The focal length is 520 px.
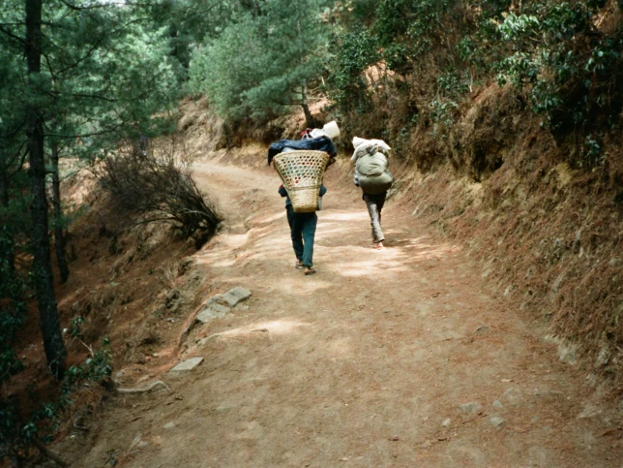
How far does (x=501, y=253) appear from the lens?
7.27m

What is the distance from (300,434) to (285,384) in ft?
2.91

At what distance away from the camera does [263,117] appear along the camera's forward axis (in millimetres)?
26466

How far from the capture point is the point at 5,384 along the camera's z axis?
1341 centimetres

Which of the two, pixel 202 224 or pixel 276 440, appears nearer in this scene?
pixel 276 440

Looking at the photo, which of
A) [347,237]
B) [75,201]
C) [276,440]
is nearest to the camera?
[276,440]

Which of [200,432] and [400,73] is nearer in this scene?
[200,432]

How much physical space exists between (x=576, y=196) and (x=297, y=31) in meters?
17.1

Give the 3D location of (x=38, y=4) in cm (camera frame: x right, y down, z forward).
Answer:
(-505, -424, 982)

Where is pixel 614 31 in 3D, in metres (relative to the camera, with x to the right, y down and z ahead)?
(3.22, -2.14, 5.41)

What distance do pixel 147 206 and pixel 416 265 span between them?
26.9ft

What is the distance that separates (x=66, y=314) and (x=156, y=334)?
1090 cm

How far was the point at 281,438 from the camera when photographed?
4555mm

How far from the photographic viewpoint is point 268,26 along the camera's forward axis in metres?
22.6

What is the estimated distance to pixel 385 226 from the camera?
1119cm

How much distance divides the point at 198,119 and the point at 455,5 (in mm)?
27257

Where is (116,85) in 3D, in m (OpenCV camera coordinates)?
(-4.00, -3.04, 10.86)

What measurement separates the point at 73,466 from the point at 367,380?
3.06m

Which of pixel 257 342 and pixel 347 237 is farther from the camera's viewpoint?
pixel 347 237

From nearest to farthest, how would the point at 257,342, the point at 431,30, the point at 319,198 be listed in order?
the point at 257,342
the point at 319,198
the point at 431,30

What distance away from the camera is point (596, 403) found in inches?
161

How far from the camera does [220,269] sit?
10.3 metres

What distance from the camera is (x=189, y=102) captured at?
130ft
